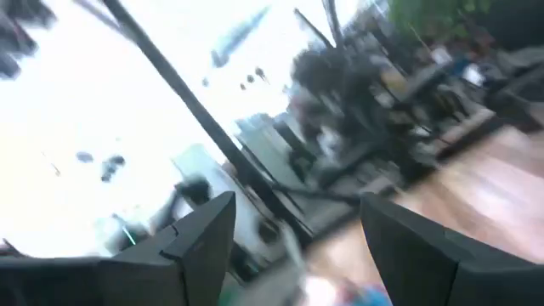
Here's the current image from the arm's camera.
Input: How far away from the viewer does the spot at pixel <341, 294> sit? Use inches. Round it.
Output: 20
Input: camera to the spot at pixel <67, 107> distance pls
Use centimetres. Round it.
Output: 122
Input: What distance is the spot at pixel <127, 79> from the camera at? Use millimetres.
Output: 1154
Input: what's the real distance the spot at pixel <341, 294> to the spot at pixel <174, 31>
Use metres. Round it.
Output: 1.08
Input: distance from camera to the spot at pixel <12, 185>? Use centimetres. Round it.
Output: 134
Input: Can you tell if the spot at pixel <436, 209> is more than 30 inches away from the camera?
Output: No
